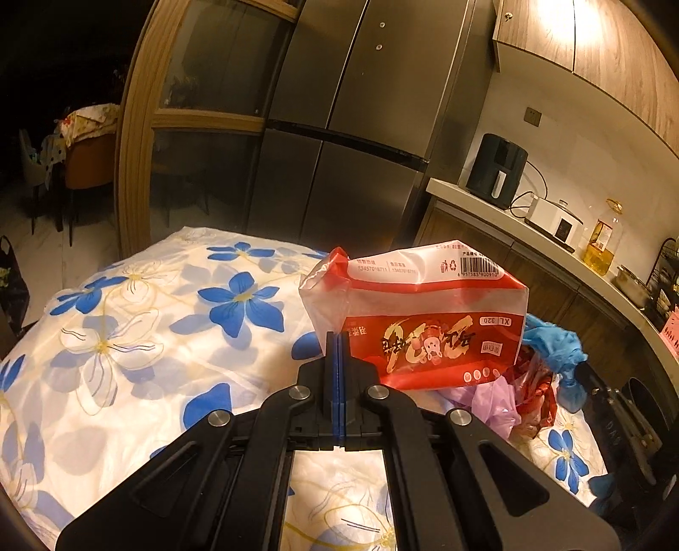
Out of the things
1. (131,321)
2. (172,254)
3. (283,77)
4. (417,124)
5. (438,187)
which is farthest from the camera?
(283,77)

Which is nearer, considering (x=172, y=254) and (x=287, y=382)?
(x=287, y=382)

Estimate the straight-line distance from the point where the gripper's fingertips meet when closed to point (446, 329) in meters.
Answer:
0.084

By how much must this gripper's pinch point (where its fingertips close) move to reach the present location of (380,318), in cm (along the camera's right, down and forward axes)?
(2.6, -1.0, 2.4)

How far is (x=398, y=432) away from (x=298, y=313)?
8.84 inches

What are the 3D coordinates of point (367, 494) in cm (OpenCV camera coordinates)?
(2.0, 14.5, 13.0)

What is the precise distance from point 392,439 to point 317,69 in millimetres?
1069

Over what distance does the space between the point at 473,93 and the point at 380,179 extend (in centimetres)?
61.2

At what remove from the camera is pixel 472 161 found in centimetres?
115.6

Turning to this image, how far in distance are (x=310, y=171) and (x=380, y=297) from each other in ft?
2.818

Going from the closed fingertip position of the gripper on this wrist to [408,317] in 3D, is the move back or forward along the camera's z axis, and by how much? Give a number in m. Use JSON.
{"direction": "forward", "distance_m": 0.030}

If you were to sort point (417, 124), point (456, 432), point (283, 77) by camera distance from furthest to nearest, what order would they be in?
point (283, 77) → point (417, 124) → point (456, 432)

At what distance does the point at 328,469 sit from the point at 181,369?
12.9 centimetres

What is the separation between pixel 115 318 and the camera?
17.3 cm

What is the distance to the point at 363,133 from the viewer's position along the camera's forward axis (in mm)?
741

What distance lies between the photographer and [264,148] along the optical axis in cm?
100.3

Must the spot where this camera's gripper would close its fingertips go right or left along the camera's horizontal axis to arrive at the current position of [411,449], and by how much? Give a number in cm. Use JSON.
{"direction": "right", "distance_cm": 1.9}

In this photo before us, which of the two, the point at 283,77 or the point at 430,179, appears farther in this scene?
the point at 283,77

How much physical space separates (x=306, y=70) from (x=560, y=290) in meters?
1.204

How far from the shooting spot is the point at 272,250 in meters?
0.411

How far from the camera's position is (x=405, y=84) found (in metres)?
0.611

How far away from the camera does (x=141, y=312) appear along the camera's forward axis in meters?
0.195

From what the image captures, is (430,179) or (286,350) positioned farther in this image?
(430,179)

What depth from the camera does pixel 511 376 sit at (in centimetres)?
20.3

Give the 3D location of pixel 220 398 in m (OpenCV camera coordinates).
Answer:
(-0.084, 0.087, 0.160)

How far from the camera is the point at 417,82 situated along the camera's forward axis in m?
0.589

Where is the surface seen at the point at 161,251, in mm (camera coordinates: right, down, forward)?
(-269, -40, 335)
